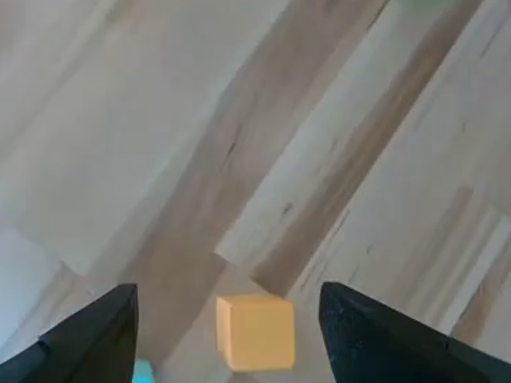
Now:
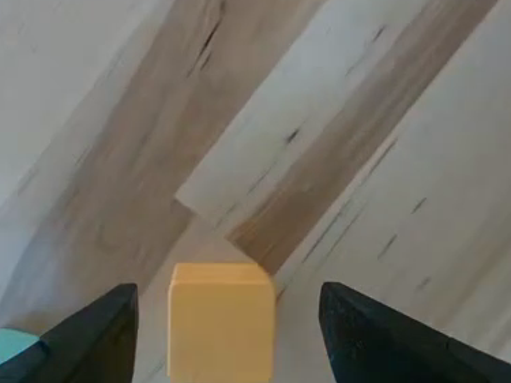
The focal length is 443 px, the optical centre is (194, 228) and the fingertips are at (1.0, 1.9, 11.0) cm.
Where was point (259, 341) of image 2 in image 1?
[288, 338]
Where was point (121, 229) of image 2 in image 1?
[179, 275]
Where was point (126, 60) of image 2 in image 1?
[177, 163]
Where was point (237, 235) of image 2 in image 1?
[256, 274]
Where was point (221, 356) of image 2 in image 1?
[265, 349]
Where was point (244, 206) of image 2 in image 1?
[260, 255]
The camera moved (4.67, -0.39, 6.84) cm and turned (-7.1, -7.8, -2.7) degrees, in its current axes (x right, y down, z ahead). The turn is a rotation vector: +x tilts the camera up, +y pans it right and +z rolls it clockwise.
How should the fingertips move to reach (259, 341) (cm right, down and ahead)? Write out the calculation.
Match in image 1: (288, 338)
Lens distortion: small
Corrected for the turn = (288, 338) rotated by (7.1, 7.8, 2.7) degrees = (346, 290)
Shift in x = 346 - 259 = 87 px
Pixels from centre = 346 - 194 = 152 px
Depth = (focal length × move right - pixels from centre × move ahead) / shift = (443 × 4.67 - 152 × 6.84) / 87 = (2068.81 - 1039.68) / 87 = 1029.13 / 87 = 11.8 cm
Right of the camera = (x - centre x) × depth / focal length = (259 - 194) × 11.8 / 443 = 1.7 cm
Down from the camera = (y - centre y) × depth / focal length = (341 - 228) × 11.8 / 443 = 3.0 cm
From the fingertips = (right, down, depth) - fingertips = (1.7, 3.0, 11.8) - (1.0, 1.9, 11.0) = (0.7, 1.1, 0.8) cm
Between the fingers? maybe
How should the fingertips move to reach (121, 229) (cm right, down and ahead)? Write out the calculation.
Match in image 1: (179, 275)
Lens distortion: small
Corrected for the turn = (179, 275) rotated by (7.1, 7.8, 2.7) degrees = (239, 221)
Shift in x = 239 - 121 = 118 px
Pixels from centre = 239 - 194 = 45 px
Depth = (focal length × move right - pixels from centre × move ahead) / shift = (443 × 4.67 - 45 × 6.84) / 118 = (2068.81 - 307.8) / 118 = 1761.01 / 118 = 14.9 cm
Right of the camera = (x - centre x) × depth / focal length = (121 - 194) × 14.9 / 443 = -2.5 cm
Down from the camera = (y - centre y) × depth / focal length = (229 - 228) × 14.9 / 443 = 0.0 cm
From the fingertips = (right, down, depth) - fingertips = (-2.5, 0.0, 14.9) - (1.0, 1.9, 11.0) = (-3.5, -1.9, 3.9) cm
Between the fingers? no
